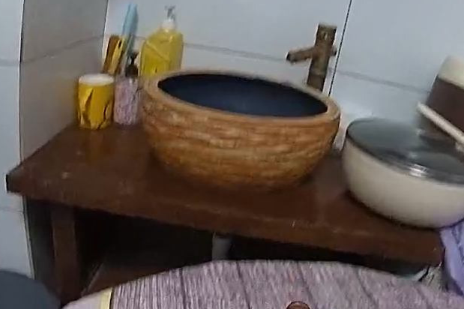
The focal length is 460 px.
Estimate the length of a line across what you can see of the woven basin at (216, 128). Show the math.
True size ≈ 33.9 cm
Edge pixels: (142, 119), (331, 143)
Size in pixels = √((331 − 142)² + (143 − 119)²) = 191 px
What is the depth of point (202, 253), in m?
1.041
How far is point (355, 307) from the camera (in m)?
0.574
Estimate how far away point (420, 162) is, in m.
0.766
